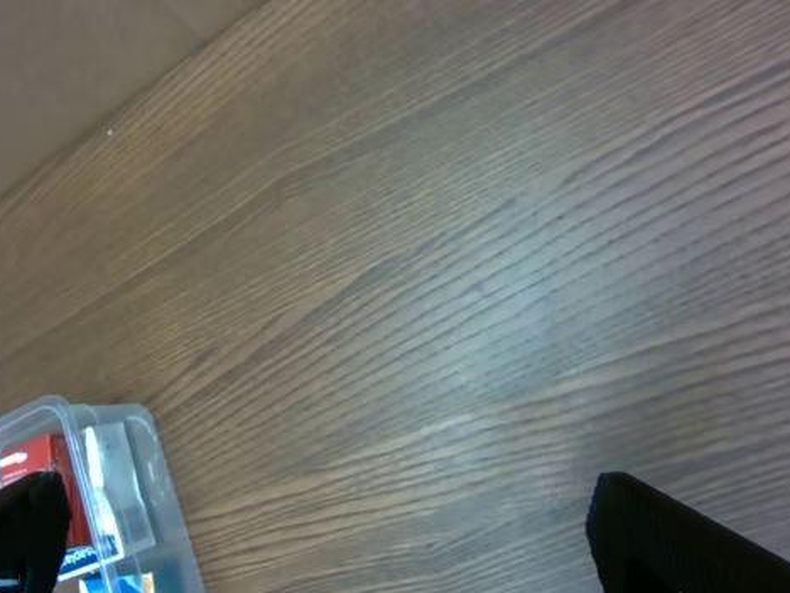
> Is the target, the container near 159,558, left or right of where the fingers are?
Left, no doubt.
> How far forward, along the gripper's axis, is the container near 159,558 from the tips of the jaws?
22.3 cm or so.
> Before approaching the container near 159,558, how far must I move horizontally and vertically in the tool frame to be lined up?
It's 12.4 cm to the left and 27.8 cm down.
